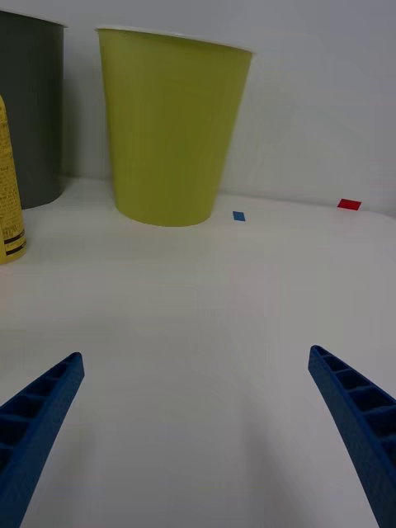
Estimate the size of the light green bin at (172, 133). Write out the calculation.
Real size ≈ 23.2 cm
Opposite edges: (137, 221), (176, 35)
Size in pixels = √((176 − 137)² + (221 − 35)²) = 190 px
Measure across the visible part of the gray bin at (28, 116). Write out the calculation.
Real size ≈ 22.7 cm
Opposite edges: (32, 17), (32, 207)
Size in pixels = 207 − 17 = 190 px
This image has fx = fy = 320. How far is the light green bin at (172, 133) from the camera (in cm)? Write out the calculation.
Distance = focal length × real size ÷ size in pixels = 320 × 23.2 ÷ 190 = 39.1 cm
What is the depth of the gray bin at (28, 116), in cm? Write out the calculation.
Distance = focal length × real size ÷ size in pixels = 320 × 22.7 ÷ 190 = 38.2 cm
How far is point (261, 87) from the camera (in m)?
0.534
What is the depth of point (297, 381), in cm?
25.9
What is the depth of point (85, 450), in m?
0.193
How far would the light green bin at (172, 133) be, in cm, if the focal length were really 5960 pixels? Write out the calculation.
Distance = focal length × real size ÷ size in pixels = 5960 × 23.2 ÷ 190 = 727.7 cm
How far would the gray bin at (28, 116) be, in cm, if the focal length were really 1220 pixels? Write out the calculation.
Distance = focal length × real size ÷ size in pixels = 1220 × 22.7 ÷ 190 = 145.8 cm
